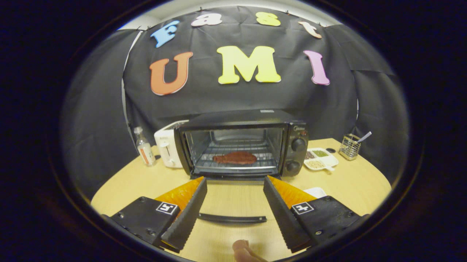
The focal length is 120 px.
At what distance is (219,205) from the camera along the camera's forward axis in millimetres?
233

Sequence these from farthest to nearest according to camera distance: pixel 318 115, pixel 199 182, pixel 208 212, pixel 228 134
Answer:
pixel 318 115
pixel 228 134
pixel 208 212
pixel 199 182

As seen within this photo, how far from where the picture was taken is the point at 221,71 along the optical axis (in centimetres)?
57.4

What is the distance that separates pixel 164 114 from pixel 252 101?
1.768ft

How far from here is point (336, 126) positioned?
0.628 m

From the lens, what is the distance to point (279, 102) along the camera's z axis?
24.17 inches

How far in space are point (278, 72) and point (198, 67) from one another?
47.6 cm

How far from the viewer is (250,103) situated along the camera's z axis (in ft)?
2.036

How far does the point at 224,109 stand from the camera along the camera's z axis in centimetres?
62.8

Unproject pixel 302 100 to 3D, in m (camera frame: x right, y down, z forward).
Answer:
(0.391, -0.225, 0.602)

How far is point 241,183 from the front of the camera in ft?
1.029

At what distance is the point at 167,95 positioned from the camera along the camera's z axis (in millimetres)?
591

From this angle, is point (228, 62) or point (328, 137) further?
point (328, 137)

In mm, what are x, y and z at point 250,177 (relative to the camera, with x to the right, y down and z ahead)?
(40, 145, 304)

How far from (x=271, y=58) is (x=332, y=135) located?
2.424ft

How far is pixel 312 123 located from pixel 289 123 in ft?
1.764

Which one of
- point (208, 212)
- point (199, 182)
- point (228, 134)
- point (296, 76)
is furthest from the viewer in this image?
point (296, 76)

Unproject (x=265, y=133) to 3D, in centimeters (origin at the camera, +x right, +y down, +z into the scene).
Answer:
(12.4, 0.4, 49.9)

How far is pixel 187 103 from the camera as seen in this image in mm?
615

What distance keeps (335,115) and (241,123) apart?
30.68 inches

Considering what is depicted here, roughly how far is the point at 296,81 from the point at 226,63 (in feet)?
1.435

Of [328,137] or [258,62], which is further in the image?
[328,137]

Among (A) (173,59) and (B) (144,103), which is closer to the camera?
(A) (173,59)
